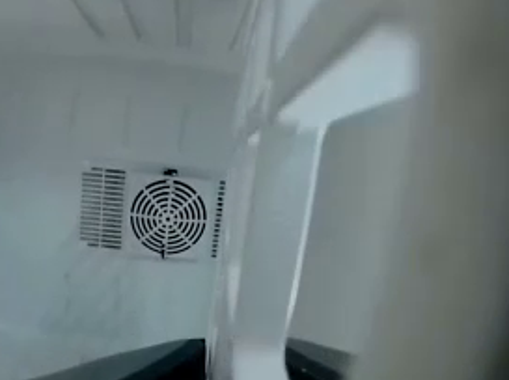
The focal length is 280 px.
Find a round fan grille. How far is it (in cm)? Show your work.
Pixel: (170, 215)
Opposite edges: (138, 192), (201, 241)
Span in the image = sqrt((201 - 138)^2 + (241 - 192)^2) = 80 px
Actual span ≈ 7.5 cm
Distance from the camera = focal length * actual span / span in the image = 280 * 7.5 / 80 = 26.2 cm
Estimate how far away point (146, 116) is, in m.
0.239
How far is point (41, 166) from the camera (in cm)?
21.9
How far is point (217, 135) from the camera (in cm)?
25.4
